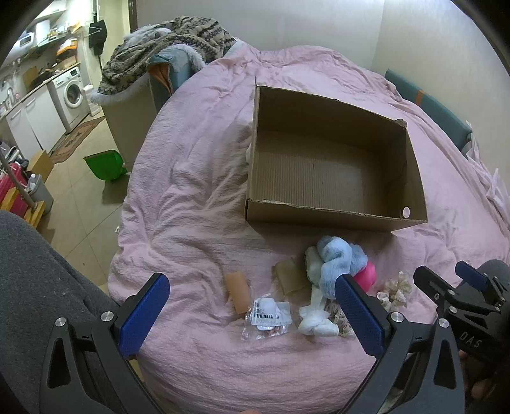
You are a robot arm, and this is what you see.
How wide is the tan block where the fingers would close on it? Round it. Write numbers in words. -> one inch
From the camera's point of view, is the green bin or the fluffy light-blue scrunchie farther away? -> the green bin
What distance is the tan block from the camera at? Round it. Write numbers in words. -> nine inches
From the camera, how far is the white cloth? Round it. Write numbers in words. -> seven inches
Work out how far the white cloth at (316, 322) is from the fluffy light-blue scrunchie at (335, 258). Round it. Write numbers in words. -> three inches
